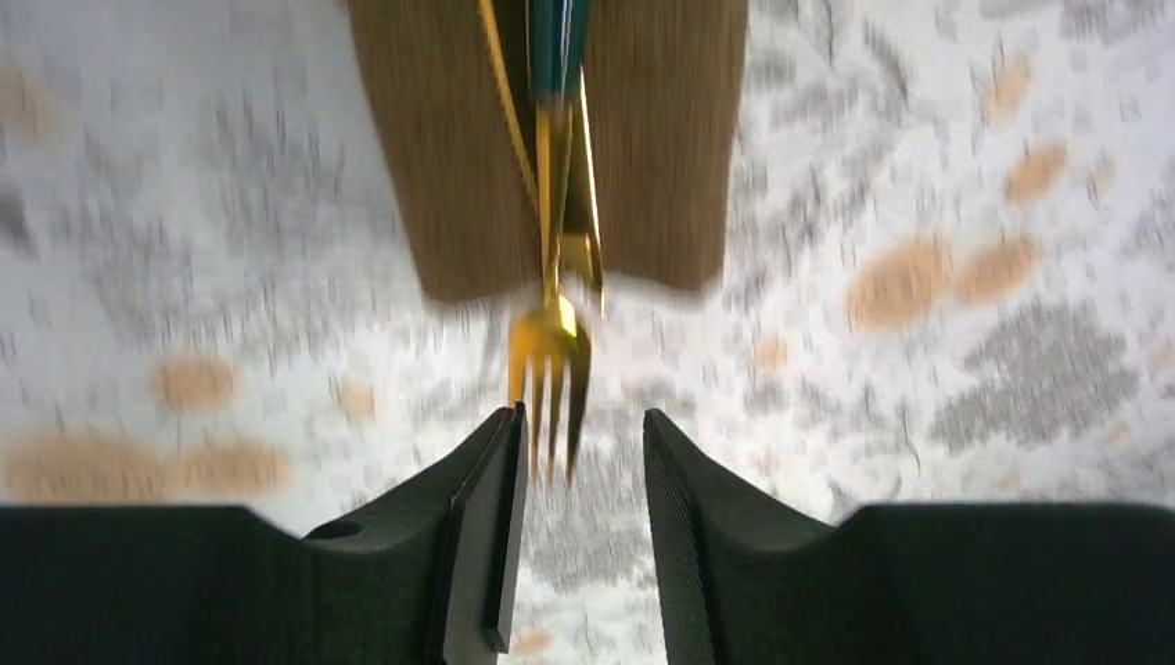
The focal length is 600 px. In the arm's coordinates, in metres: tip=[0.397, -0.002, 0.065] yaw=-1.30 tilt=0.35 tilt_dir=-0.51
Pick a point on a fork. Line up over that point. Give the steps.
Fork: pixel (550, 360)
Where the gripper would land: (559, 350)
Gap right in the image ~ -0.003 m
Gap up in the image ~ -0.002 m
Image right, in the arm's axes = (cos(yaw), sin(yaw)) = (cos(-1.30), sin(-1.30)) = (0.267, -0.964)
Image up, in the arm's axes = (-sin(yaw), cos(yaw)) = (0.964, 0.267)
Move = gap right * image right + gap up * image up = -0.003 * (0.267, -0.964) + (-0.002) * (0.964, 0.267) = (-0.003, 0.002) m
Target = tip + move = (0.397, -0.002) + (-0.003, 0.002) = (0.394, 0.000) m
Length of the move = sqrt((-0.003)**2 + 0.002**2) = 0.004 m
Lined up before moving (within 0.02 m)? 0.004 < 0.02, so yes
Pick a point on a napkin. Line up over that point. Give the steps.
Napkin: pixel (430, 153)
Where the gripper would land: (559, 350)
Gap right in the image ~ -0.027 m
Gap up in the image ~ 0.060 m
Image right, in the arm's axes = (cos(yaw), sin(yaw)) = (cos(-1.30), sin(-1.30)) = (0.267, -0.964)
Image up, in the arm's axes = (-sin(yaw), cos(yaw)) = (0.964, 0.267)
Move = gap right * image right + gap up * image up = -0.027 * (0.267, -0.964) + 0.060 * (0.964, 0.267) = (0.051, 0.042) m
Target = tip + move = (0.397, -0.002) + (0.051, 0.042) = (0.448, 0.040) m
Length of the move = sqrt(0.051**2 + 0.042**2) = 0.066 m
Lined up before moving (within 0.02 m)? 0.066 >= 0.02, so no
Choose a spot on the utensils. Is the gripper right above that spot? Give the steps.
Utensils: pixel (554, 182)
Where the gripper would land: (559, 350)
Gap right in the image ~ 0.000 m
Gap up in the image ~ 0.052 m
Image right, in the arm's axes = (cos(yaw), sin(yaw)) = (cos(-1.30), sin(-1.30)) = (0.267, -0.964)
Image up, in the arm's axes = (-sin(yaw), cos(yaw)) = (0.964, 0.267)
Move = gap right * image right + gap up * image up = 0.000 * (0.267, -0.964) + 0.052 * (0.964, 0.267) = (0.050, 0.014) m
Target = tip + move = (0.397, -0.002) + (0.050, 0.014) = (0.447, 0.012) m
Length of the move = sqrt(0.050**2 + 0.014**2) = 0.052 m
Lined up (within 0.02 m)? 0.052 >= 0.02, so no
